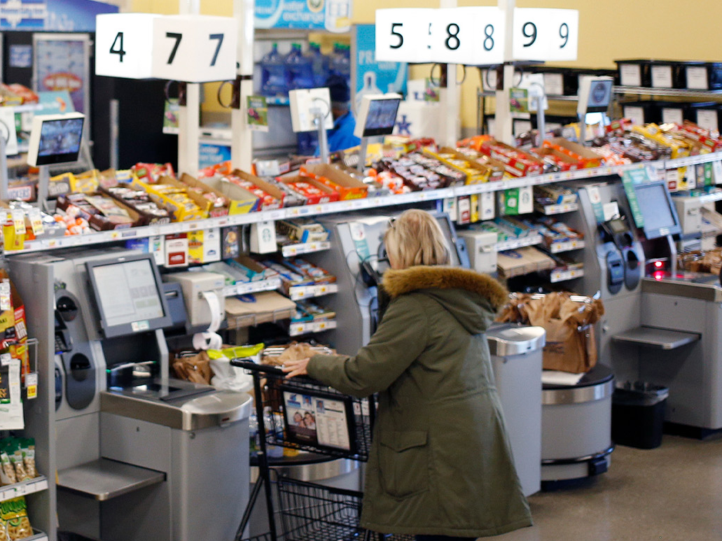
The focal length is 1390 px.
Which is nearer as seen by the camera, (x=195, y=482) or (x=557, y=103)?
(x=195, y=482)

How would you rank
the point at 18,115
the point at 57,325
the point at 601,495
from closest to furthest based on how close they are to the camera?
1. the point at 57,325
2. the point at 601,495
3. the point at 18,115

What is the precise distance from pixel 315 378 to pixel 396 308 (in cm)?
38

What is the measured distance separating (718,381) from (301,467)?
2996mm

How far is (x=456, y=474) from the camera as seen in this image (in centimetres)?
415

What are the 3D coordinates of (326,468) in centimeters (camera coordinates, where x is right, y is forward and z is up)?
(-12, 503, -72)

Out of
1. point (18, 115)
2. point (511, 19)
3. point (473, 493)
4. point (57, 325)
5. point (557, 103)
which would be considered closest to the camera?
point (473, 493)

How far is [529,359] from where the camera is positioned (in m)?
5.88

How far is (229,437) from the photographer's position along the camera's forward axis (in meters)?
4.83

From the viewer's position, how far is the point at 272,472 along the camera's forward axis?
4.99 m

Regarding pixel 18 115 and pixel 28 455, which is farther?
pixel 18 115

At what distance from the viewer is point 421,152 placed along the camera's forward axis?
7.16 meters

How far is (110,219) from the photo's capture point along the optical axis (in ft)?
17.6

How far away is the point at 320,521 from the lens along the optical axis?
195 inches

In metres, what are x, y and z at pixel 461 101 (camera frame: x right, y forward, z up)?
(1.04, 14.43, 1.75)

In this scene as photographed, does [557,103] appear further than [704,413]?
Yes

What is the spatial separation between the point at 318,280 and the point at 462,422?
2.05 metres

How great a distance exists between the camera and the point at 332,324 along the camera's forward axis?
6.15 metres

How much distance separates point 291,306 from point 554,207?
6.49ft

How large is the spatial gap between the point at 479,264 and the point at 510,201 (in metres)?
0.50

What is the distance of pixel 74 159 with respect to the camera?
5634 millimetres

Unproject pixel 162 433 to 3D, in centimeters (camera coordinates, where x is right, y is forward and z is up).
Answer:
(-68, 479, -56)

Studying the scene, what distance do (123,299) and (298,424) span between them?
86 cm
